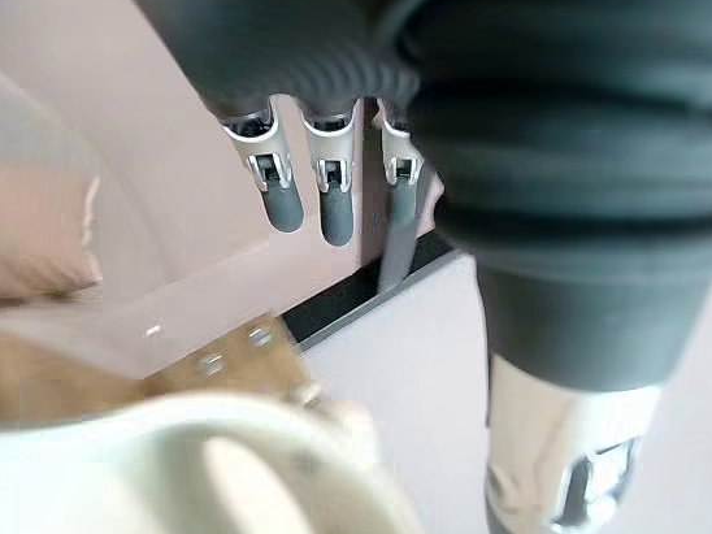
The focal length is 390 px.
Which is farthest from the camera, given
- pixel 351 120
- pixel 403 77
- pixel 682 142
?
pixel 351 120

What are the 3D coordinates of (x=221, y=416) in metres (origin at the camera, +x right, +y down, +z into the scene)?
(-0.034, 0.038, 0.098)

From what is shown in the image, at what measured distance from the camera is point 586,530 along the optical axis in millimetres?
82

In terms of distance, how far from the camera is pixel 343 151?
0.15 m

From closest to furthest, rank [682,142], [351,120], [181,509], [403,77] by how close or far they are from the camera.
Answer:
[682,142]
[403,77]
[181,509]
[351,120]

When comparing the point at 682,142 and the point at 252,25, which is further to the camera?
the point at 252,25

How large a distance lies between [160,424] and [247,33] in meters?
0.09

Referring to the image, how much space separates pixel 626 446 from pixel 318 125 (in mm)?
112

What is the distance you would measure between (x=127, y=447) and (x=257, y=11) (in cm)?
9.2

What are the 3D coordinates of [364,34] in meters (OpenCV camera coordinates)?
(0.001, -0.036, 0.063)

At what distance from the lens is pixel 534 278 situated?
5.5 cm

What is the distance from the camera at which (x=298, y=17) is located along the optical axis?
0.06 m

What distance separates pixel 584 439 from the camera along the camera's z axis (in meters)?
0.07

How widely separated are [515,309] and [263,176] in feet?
0.41

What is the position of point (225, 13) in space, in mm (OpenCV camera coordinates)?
(-21, -40, 66)

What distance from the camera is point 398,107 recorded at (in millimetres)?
82

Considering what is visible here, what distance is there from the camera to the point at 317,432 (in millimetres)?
105

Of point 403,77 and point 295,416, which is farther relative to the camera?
point 295,416

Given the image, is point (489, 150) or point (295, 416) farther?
point (295, 416)

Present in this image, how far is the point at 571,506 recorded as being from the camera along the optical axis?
75 mm

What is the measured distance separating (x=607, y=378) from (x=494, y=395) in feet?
0.07

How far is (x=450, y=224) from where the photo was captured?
0.228 ft

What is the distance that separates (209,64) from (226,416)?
0.08 metres
